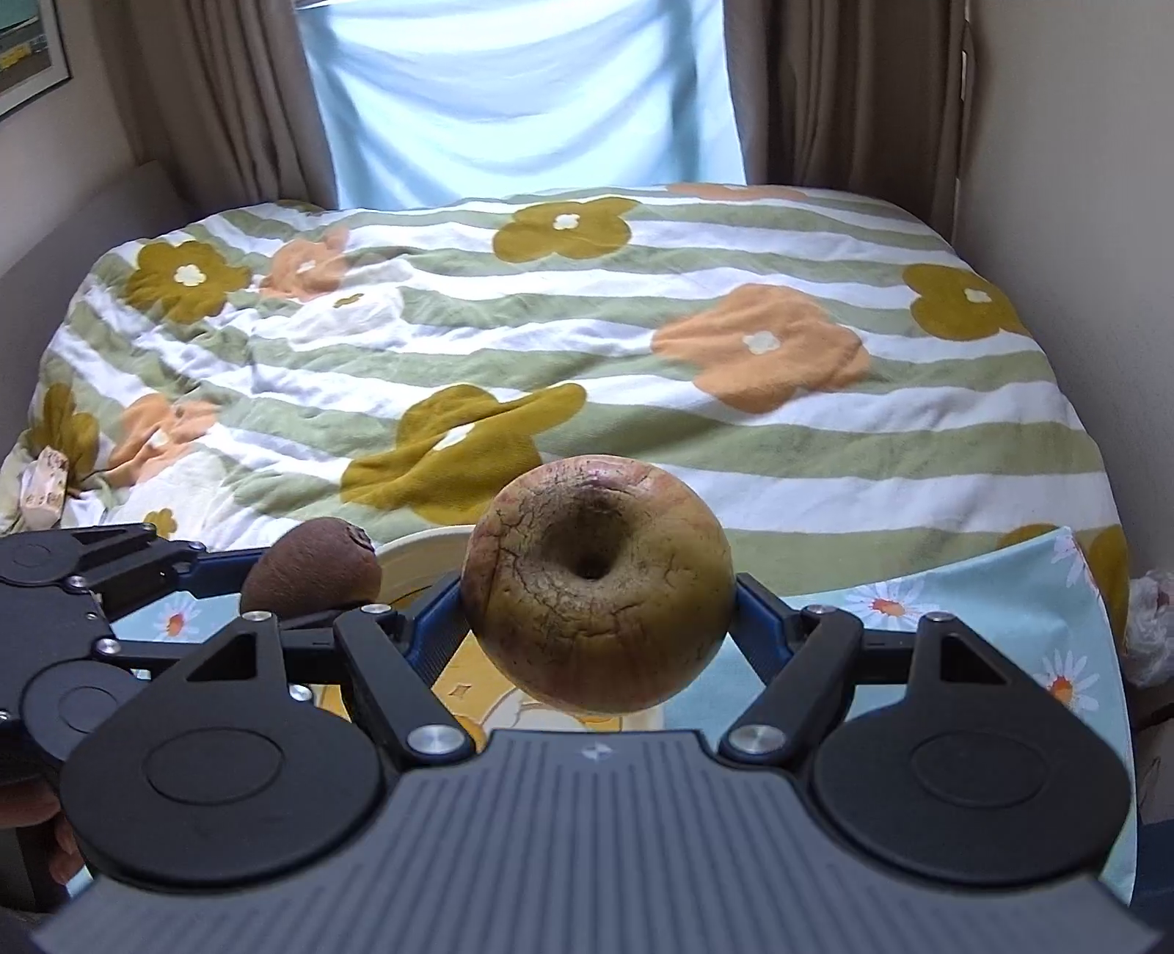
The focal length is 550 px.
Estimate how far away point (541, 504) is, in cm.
12.1
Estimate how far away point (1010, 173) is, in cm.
75.2
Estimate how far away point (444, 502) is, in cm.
57.9
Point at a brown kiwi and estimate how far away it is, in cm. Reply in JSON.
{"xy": [323, 564], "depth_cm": 18.1}
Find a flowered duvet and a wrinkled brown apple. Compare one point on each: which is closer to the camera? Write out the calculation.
Flowered duvet: at (250, 372), depth ≈ 84.2 cm
Wrinkled brown apple: at (596, 581), depth ≈ 11.3 cm
Compare the depths: 11.3 < 84.2
Closer: wrinkled brown apple
